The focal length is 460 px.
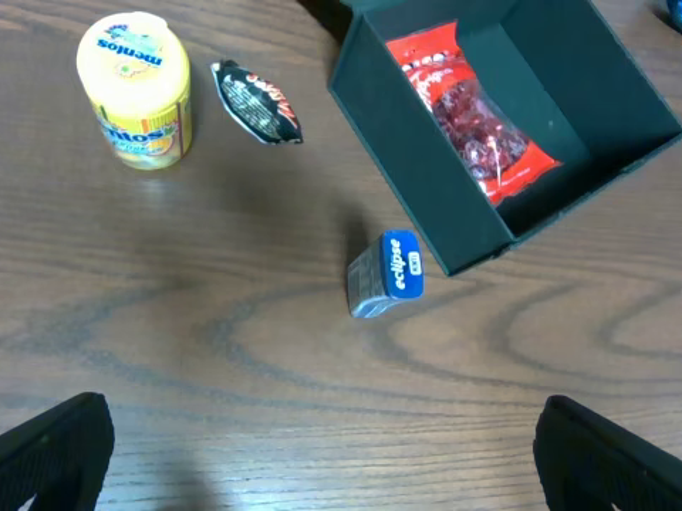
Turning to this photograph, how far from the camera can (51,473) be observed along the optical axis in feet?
0.248

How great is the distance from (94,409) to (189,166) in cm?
25.6

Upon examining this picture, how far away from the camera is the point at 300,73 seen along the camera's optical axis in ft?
1.204

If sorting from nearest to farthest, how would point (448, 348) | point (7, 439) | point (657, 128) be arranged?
point (7, 439) → point (448, 348) → point (657, 128)

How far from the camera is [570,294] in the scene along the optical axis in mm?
380

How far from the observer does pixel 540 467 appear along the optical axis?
0.312 feet

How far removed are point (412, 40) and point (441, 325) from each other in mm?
225

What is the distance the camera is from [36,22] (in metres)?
0.317

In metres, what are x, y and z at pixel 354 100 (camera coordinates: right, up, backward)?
(0.010, 0.118, -0.352)

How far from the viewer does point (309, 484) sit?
28.7 centimetres

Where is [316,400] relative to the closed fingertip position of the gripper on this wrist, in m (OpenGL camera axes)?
(-0.011, -0.062, -0.206)

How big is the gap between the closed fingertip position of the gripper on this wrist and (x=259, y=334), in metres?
0.214

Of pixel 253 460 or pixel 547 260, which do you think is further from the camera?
pixel 547 260

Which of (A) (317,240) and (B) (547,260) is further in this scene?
(B) (547,260)

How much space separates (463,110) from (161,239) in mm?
238

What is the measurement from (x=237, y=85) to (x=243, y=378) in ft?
0.669

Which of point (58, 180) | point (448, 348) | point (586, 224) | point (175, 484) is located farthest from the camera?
point (586, 224)

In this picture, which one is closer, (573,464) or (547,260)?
(573,464)

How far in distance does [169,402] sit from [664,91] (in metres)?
0.548

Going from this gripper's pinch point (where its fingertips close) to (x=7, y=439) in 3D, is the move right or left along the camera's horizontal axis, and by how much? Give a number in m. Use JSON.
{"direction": "left", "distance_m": 0.047}

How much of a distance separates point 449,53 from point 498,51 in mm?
82

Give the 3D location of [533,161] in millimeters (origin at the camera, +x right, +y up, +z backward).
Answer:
(142, 70, -346)

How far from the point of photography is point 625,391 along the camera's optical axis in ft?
1.215

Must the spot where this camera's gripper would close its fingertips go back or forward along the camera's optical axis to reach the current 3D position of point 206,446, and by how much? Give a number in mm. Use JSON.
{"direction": "forward", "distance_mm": 181}

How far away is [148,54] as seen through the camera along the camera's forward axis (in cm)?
23.5

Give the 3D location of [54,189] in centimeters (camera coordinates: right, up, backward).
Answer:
(-18.6, 4.3, -29.0)

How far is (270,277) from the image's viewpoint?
1.035 ft
